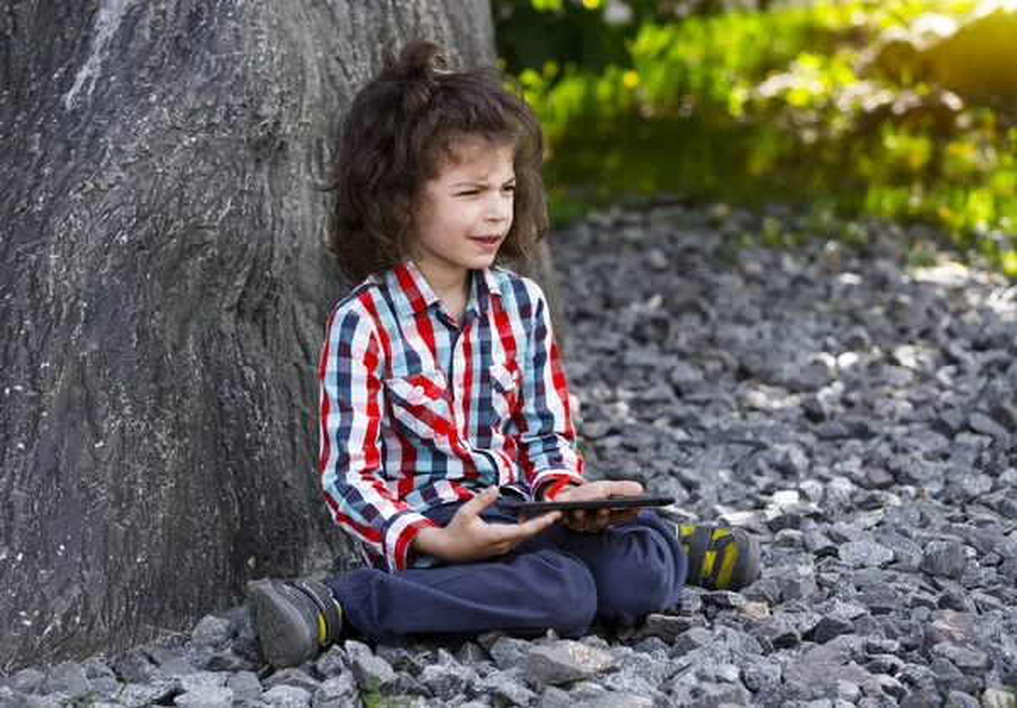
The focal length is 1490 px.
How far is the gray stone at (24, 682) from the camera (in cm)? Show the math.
Edge pixels: (4, 681), (43, 681)
Actual size ≈ 6.9 cm
Size in pixels = 43 - 4 = 39 px
Depth = focal length * actual size / size in pixels = 1490 * 6.9 / 39 = 263.6 cm
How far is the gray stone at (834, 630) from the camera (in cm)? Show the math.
Edge pixels: (810, 640), (852, 623)
Actual size ≈ 8.3 cm
Size in pixels = sqrt((852 - 810)^2 + (640 - 623)^2) = 45 px
Depth = focal length * actual size / size in pixels = 1490 * 8.3 / 45 = 274.8 cm
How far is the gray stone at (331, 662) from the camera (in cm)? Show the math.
Edge pixels: (314, 669), (346, 656)
Actual size ≈ 6.0 cm
Size in pixels = sqrt((346 - 314)^2 + (669 - 656)^2) = 35 px
Depth = focal length * actual size / size in pixels = 1490 * 6.0 / 35 = 255.4 cm
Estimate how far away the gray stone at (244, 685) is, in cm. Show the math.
Edge pixels: (226, 685), (262, 685)
Actual size ≈ 6.1 cm
Size in pixels = 262 - 226 = 36 px
Depth = focal length * actual size / size in pixels = 1490 * 6.1 / 36 = 252.5 cm
